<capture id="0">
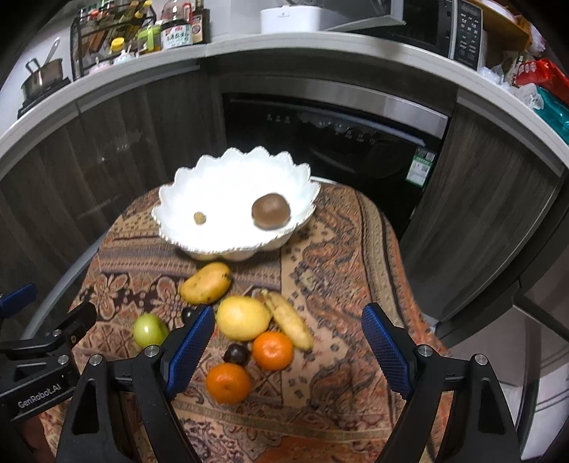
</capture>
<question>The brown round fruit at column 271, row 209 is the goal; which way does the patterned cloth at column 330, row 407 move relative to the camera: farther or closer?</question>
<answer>farther</answer>
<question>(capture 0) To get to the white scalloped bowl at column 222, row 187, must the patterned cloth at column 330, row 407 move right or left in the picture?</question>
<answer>left</answer>
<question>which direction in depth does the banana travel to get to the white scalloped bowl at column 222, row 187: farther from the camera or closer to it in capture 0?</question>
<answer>farther</answer>
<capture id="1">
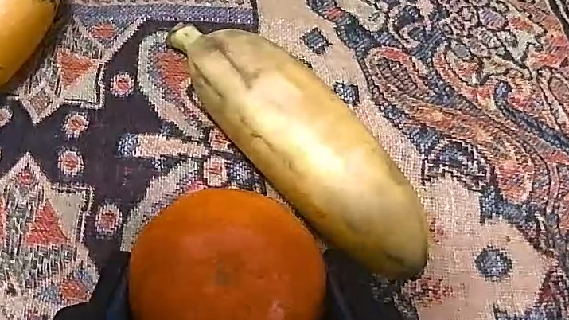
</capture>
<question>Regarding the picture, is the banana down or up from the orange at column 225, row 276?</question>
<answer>up</answer>
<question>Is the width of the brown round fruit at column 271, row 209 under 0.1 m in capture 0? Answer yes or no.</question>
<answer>yes</answer>
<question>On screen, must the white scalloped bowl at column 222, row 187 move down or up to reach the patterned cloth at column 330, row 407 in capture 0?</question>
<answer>down</answer>
